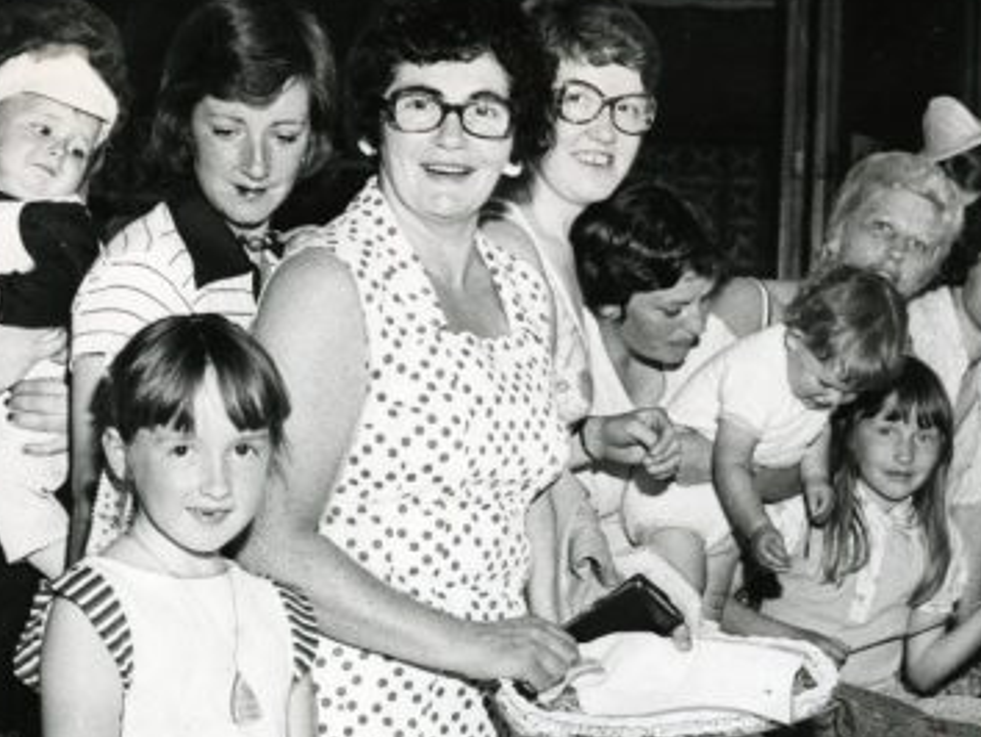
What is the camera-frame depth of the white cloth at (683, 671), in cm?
324.2
